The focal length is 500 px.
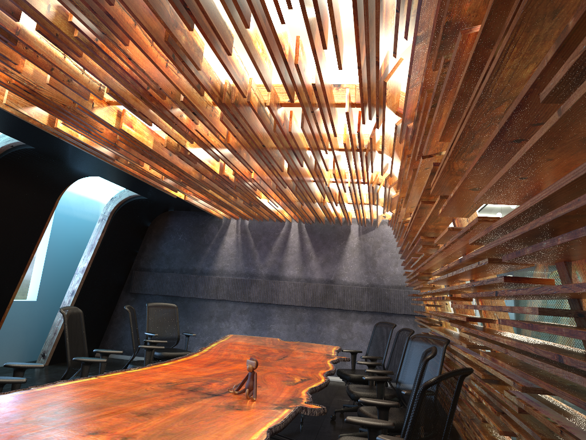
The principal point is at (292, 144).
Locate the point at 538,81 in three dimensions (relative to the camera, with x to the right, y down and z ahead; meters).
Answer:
(0.65, -0.17, 1.32)

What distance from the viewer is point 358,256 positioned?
10.0m

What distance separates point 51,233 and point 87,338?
2.18 metres

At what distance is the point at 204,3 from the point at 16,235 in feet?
19.9

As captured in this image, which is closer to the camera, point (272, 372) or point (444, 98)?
point (444, 98)

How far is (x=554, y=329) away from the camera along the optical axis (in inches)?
63.7

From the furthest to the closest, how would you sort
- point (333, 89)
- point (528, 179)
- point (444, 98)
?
point (333, 89) > point (444, 98) > point (528, 179)

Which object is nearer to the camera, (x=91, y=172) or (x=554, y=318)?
(x=554, y=318)

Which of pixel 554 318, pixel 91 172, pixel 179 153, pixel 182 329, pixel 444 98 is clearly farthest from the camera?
pixel 182 329

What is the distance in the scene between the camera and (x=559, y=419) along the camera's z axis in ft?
6.43

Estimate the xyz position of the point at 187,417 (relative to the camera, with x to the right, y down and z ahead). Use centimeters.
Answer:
(-57, 147, 271)

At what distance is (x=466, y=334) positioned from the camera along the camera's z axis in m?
3.40

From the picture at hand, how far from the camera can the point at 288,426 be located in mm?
5924

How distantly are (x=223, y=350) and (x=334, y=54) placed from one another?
3.64 meters

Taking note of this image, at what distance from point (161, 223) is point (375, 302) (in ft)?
15.8

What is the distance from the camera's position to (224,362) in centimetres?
484

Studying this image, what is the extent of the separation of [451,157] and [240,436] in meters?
1.73

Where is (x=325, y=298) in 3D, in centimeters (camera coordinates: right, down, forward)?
(64, 302, 989)

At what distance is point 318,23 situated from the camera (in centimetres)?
274

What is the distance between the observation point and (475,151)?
97.2 inches

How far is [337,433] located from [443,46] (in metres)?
5.13

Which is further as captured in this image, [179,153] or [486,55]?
[179,153]

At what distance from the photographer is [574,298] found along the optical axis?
180 centimetres
